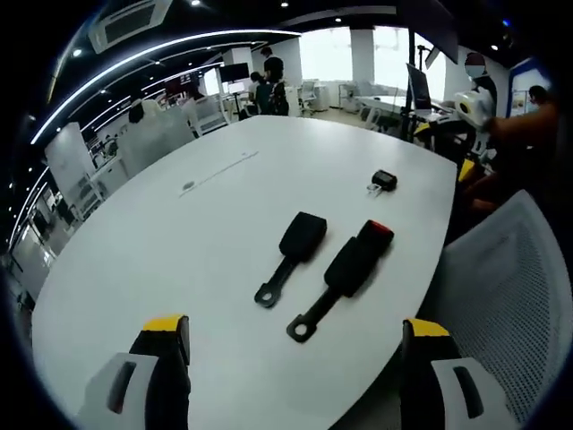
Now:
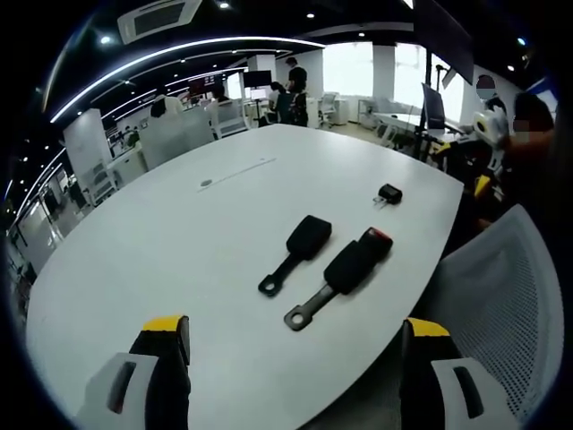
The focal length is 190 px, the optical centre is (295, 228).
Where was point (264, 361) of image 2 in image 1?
[271, 377]
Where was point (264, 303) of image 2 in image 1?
[263, 315]
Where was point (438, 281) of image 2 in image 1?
[442, 274]
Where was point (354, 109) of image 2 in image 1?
[335, 94]
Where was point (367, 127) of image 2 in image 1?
[350, 111]
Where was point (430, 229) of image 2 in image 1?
[429, 216]
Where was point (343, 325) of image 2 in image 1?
[349, 330]
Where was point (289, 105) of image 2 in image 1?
[269, 95]
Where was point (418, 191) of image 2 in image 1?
[412, 175]
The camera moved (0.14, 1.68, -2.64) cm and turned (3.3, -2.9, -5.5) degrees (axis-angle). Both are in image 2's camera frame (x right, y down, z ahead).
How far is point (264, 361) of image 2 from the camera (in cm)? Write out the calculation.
Same point in image 1: (271, 377)
Lens distortion: too large to triangulate
Depth ≈ 18.4 cm
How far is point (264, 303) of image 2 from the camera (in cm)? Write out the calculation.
Same point in image 1: (263, 315)
Lens distortion: too large to triangulate
Depth ≈ 24.4 cm
